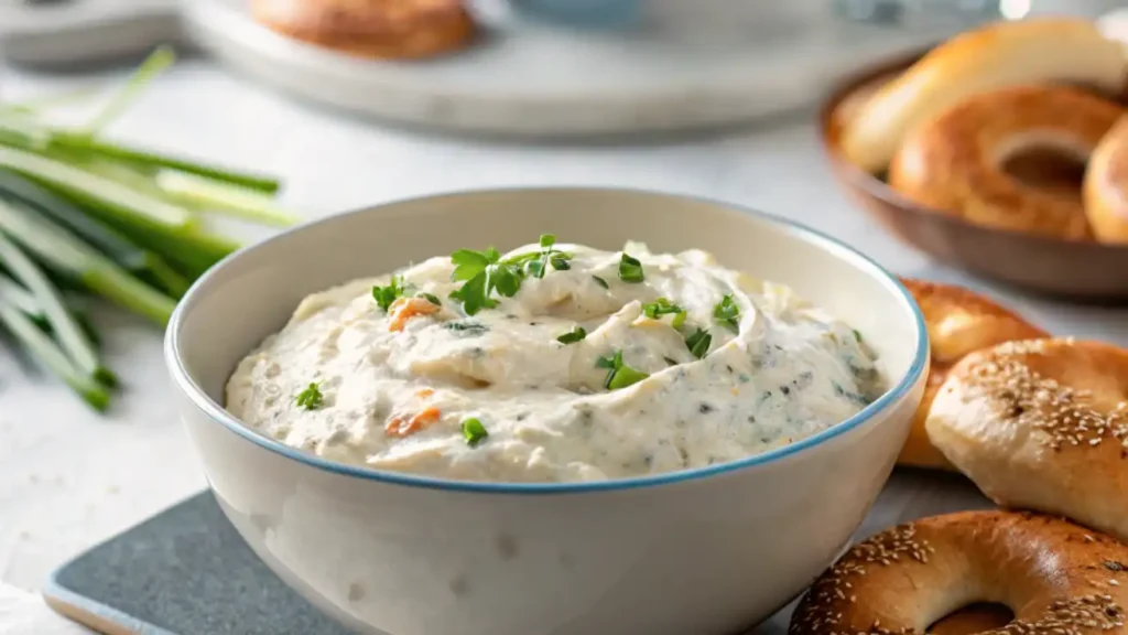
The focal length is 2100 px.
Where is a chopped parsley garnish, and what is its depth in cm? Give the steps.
Pixel: (500, 272)
Edge pixels: (451, 293), (570, 255)
Span in the image = √((570 - 451)² + (293 - 255)²) = 125 px
True span ≈ 3.1 cm
Depth = focal length · true span / span in the image = 2100 · 3.1 / 125 = 52.1 cm
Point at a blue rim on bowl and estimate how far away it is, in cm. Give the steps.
Pixel: (549, 486)
Edge pixels: (193, 396), (926, 356)
Span in the image = √((926 - 193)² + (396 - 356)²) = 734 px
True span ≈ 16.2 cm
Depth = focal length · true span / span in the image = 2100 · 16.2 / 734 = 46.3 cm
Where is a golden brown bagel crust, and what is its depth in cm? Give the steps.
Pixel: (984, 147)
Edge pixels: (889, 183), (1119, 116)
Span in the image = √((1119 - 889)² + (183 - 116)²) = 240 px
True span ≈ 8.3 cm
Depth = focal length · true span / span in the image = 2100 · 8.3 / 240 = 72.6 cm
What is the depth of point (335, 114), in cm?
95.5
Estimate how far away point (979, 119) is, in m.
0.736
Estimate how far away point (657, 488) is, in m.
0.440
